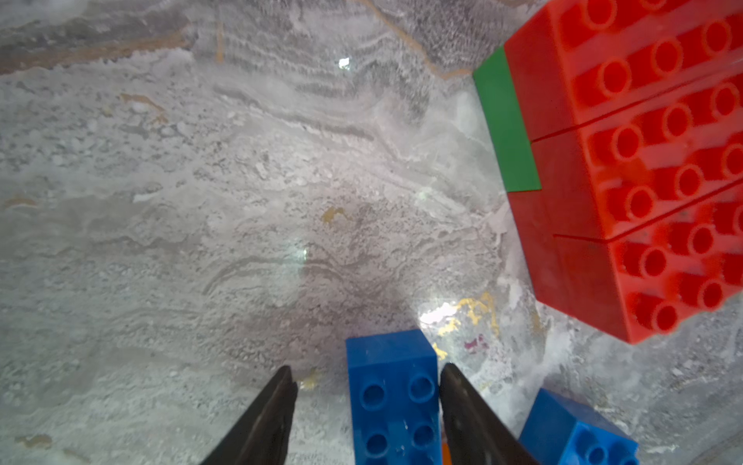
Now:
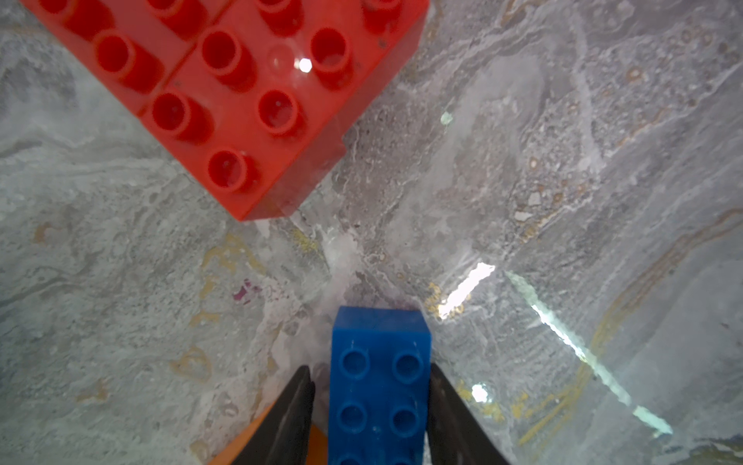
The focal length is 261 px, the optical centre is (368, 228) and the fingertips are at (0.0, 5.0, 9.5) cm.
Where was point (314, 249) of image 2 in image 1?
[541, 334]
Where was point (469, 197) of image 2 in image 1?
[653, 343]
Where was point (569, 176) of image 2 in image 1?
[713, 357]
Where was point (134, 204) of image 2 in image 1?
[424, 232]
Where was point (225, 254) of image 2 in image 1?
[475, 307]
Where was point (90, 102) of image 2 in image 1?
[431, 130]
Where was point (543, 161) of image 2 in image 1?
[704, 340]
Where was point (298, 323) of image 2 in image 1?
[502, 386]
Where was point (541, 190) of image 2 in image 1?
[694, 360]
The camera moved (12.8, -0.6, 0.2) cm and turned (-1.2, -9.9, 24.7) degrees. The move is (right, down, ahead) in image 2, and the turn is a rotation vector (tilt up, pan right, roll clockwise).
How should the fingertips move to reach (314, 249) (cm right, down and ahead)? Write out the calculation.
Match in image 1: (541, 334)
Lens distortion: small
Corrected for the turn = (541, 334) rotated by (1.2, 9.9, -24.7) degrees = (647, 239)
Parallax in x = 647 - 314 = 333 px
Pixels from centre = 647 - 368 = 279 px
Depth = (focal length × move right - pixels from centre × move ahead) / parallax = (261 × 12.8 - 279 × 0.2) / 333 = (3340.8 - 55.8) / 333 = 3285 / 333 = 9.9 cm
Right of the camera = (x - centre x) × depth / focal length = (314 - 368) × 9.9 / 261 = -2.0 cm
Down from the camera = (y - centre y) × depth / focal length = (249 - 228) × 9.9 / 261 = 0.8 cm
Offset = (right, down, depth) - fingertips = (-2.0, 0.8, 9.9) - (0.0, 5.0, 9.5) = (-2.0, -4.2, 0.4) cm
Between the fingers? no
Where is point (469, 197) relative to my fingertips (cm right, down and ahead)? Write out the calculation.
Match in image 1: (653, 343)
Lens distortion: small
Corrected for the turn = (653, 343) rotated by (1.2, 9.9, -24.7) degrees = (804, 192)
Parallax in x = 804 - 469 = 335 px
Pixels from centre = 804 - 368 = 436 px
Depth = (focal length × move right - pixels from centre × move ahead) / parallax = (261 × 12.8 - 436 × 0.2) / 335 = (3340.8 - 87.2) / 335 = 3253.6 / 335 = 9.7 cm
Right of the camera = (x - centre x) × depth / focal length = (469 - 368) × 9.7 / 261 = 3.8 cm
Down from the camera = (y - centre y) × depth / focal length = (197 - 228) × 9.7 / 261 = -1.2 cm
Offset = (right, down, depth) - fingertips = (3.8, -1.2, 9.7) - (0.0, 5.0, 9.5) = (3.8, -6.2, 0.2) cm
Between the fingers? no
